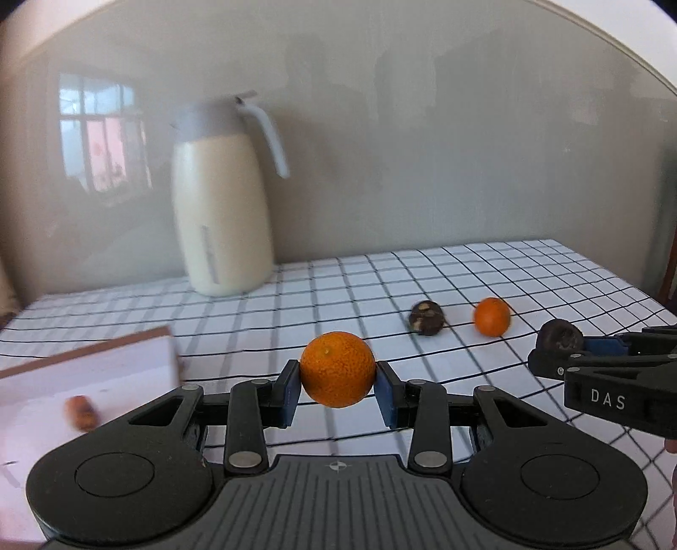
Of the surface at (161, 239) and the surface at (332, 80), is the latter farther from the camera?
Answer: no
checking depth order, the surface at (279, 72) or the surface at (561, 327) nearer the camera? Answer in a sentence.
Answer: In this photo, of the surface at (279, 72) and the surface at (561, 327), the one closer to the camera is the surface at (561, 327).
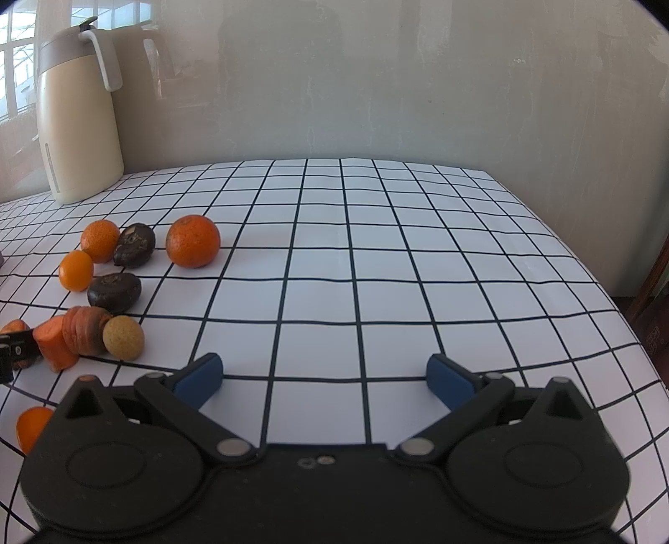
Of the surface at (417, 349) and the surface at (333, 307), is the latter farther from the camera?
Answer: yes
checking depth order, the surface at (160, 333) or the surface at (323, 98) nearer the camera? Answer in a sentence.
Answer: In this photo, of the surface at (160, 333) and the surface at (323, 98), the one closer to the camera is the surface at (160, 333).
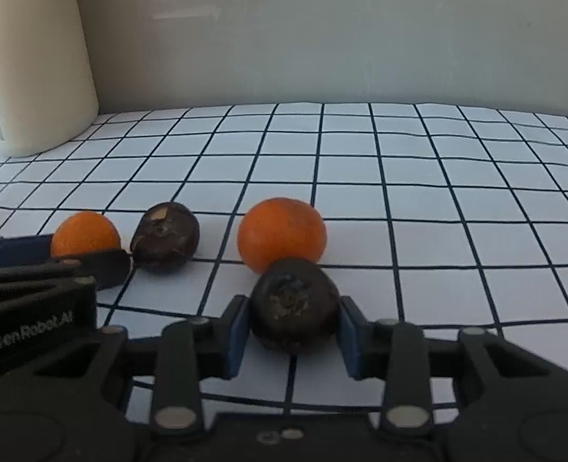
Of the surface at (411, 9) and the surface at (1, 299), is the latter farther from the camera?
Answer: no
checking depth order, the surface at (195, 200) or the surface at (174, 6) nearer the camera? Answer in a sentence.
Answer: In this photo, of the surface at (195, 200) and the surface at (174, 6), the one closer to the camera is the surface at (195, 200).
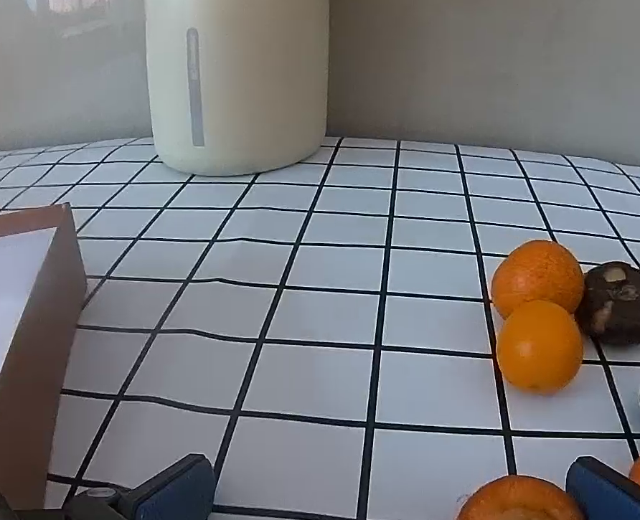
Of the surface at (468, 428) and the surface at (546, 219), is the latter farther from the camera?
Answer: yes
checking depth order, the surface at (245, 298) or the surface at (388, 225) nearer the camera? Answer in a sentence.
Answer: In this photo, of the surface at (245, 298) and the surface at (388, 225), the one closer to the camera is the surface at (245, 298).
